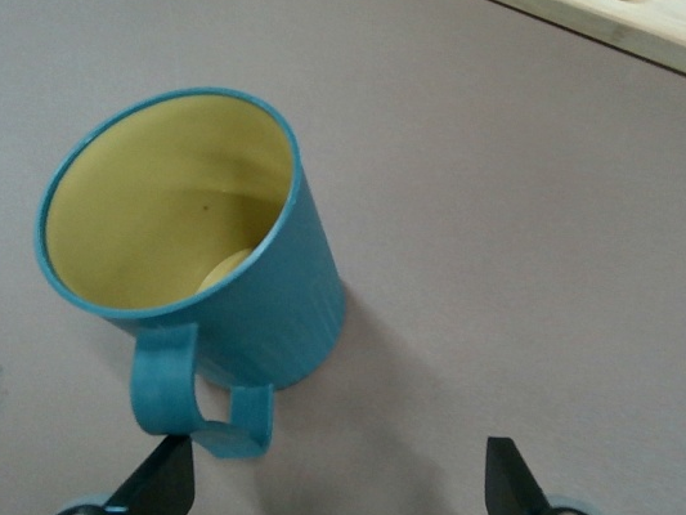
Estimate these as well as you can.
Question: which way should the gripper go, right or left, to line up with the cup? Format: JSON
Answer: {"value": "left"}

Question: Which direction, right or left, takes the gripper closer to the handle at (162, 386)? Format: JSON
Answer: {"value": "left"}

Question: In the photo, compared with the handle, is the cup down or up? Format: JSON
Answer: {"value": "up"}

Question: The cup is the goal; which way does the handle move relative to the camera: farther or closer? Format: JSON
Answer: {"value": "farther"}

